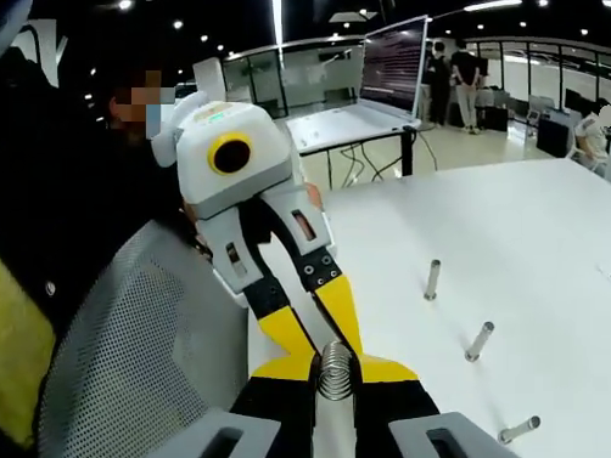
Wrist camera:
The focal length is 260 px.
the spring at <335, 372> vs the spot at pixel <290, 102> nearer: the spring at <335, 372>
estimated depth of the spot at pixel <304, 146>: 18.8 in
camera depth of the spot at pixel <492, 320>: 9.2 in
direct distance the spot at pixel <290, 102>–the spot at pixel <492, 320>: 221.1 in
